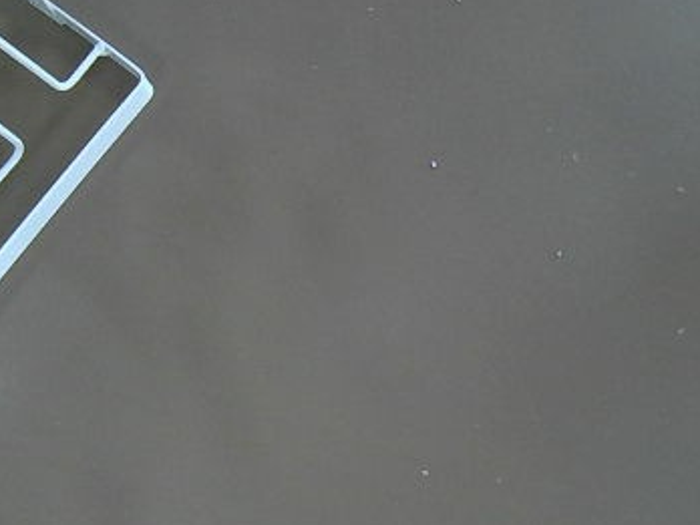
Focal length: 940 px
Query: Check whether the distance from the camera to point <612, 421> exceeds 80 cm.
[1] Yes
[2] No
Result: 2
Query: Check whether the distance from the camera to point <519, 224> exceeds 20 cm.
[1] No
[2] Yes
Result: 2
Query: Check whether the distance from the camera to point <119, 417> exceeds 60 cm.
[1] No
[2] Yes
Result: 1
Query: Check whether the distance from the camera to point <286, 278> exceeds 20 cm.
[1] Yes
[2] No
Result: 1
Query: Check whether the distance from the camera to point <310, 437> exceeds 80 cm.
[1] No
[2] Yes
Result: 1
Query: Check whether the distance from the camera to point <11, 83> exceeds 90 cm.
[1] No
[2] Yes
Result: 1
